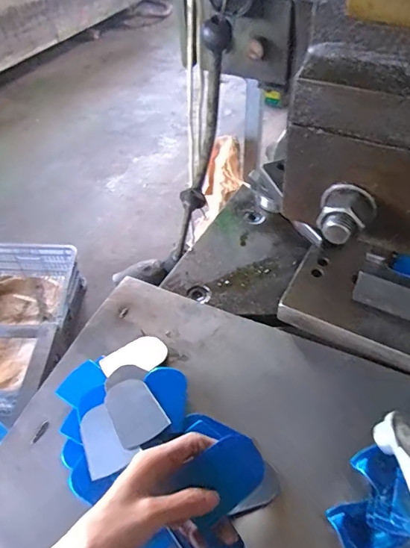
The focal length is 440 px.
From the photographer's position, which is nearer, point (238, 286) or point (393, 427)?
point (393, 427)

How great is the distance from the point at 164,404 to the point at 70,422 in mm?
94

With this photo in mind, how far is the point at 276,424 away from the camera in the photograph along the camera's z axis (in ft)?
1.39

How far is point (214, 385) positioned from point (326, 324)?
136 mm

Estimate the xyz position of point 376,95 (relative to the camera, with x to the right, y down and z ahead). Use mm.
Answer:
(98, -101, 249)

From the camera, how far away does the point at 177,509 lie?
0.977ft

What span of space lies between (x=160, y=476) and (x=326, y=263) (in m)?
0.31

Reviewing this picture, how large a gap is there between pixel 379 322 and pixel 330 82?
0.29 metres

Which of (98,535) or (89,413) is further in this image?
(89,413)

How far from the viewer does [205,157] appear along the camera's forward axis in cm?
73.2

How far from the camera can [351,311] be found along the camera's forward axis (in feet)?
1.58

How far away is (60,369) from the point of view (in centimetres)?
47.8

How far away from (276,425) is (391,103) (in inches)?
11.91

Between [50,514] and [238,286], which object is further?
[238,286]

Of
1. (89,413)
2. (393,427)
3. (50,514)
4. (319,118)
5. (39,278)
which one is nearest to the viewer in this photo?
(319,118)

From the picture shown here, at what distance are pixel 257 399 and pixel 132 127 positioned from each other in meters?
2.58

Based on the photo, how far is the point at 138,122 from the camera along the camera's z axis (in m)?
2.74

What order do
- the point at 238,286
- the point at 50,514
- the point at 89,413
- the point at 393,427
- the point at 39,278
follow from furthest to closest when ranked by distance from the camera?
the point at 39,278, the point at 238,286, the point at 89,413, the point at 50,514, the point at 393,427

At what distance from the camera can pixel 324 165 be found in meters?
0.29

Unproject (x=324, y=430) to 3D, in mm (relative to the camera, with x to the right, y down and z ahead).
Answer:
(115, 150, 422)

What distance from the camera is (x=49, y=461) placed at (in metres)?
0.41

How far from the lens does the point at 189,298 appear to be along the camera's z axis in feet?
1.74

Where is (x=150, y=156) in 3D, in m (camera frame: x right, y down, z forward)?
(-0.296, -0.642, 2.396)
